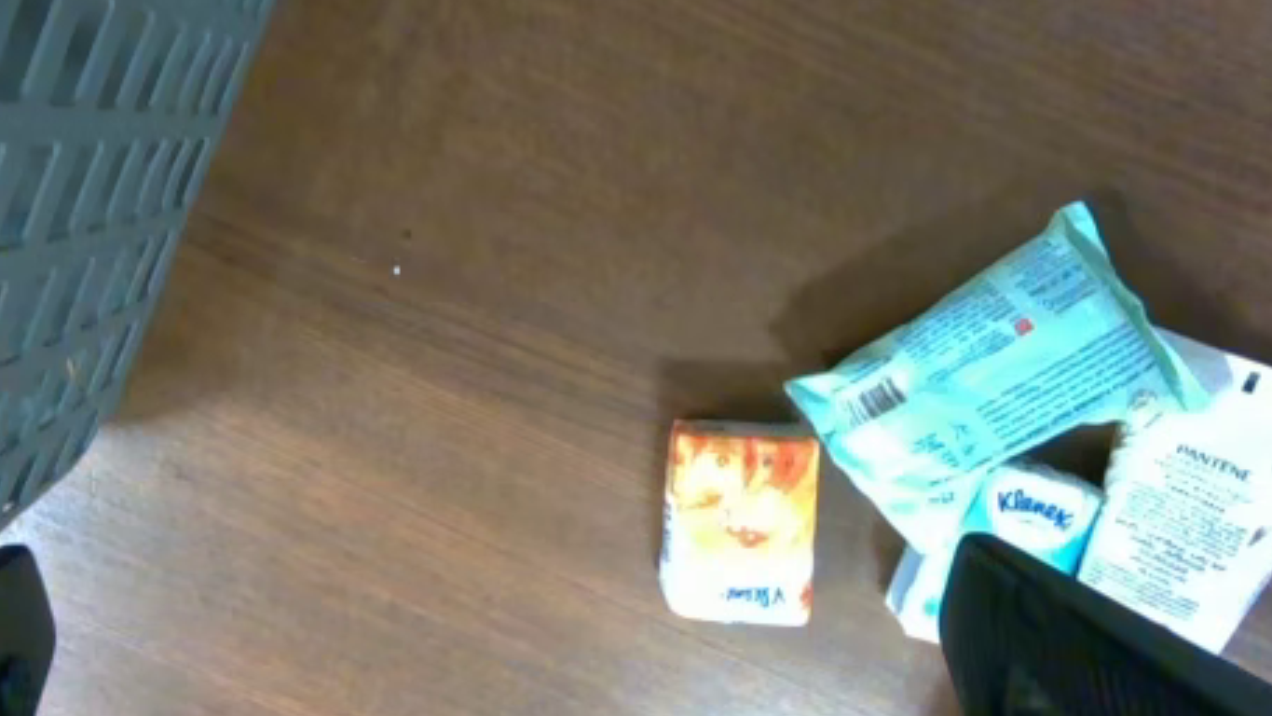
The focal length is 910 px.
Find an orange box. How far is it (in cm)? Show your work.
Location: (739, 504)
Edges: (734, 622), (744, 424)
Size in pixels = √((744 - 734)² + (622 - 424)²) = 198 px
Physical size ≈ 7.8 cm
Depth = focal length × physical size / size in pixels = 910 × 7.8 / 198 = 35.8 cm
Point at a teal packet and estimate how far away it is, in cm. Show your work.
Location: (1032, 356)
Edges: (854, 483), (1140, 302)
Size in pixels = √((1140 - 854)² + (483 - 302)²) = 338 px
Physical size ≈ 11.5 cm
Depth = focal length × physical size / size in pixels = 910 × 11.5 / 338 = 31.0 cm
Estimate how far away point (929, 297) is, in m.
0.355
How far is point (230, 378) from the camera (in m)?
0.388
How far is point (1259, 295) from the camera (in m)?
0.343
